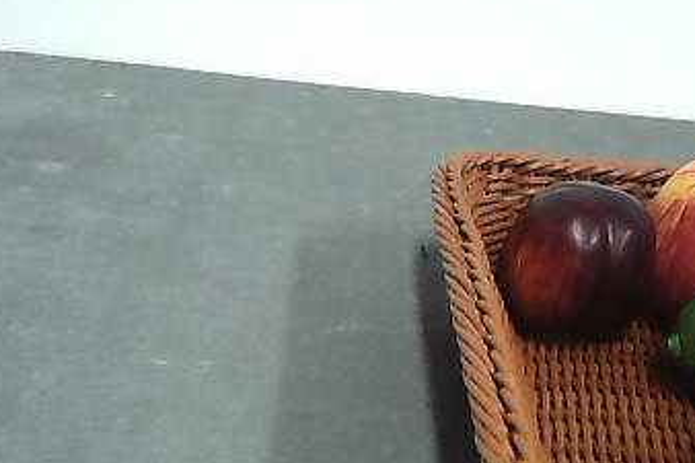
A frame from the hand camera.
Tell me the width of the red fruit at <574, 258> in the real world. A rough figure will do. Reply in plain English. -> 0.06 m
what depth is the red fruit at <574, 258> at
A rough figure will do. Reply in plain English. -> Looks like 0.37 m.
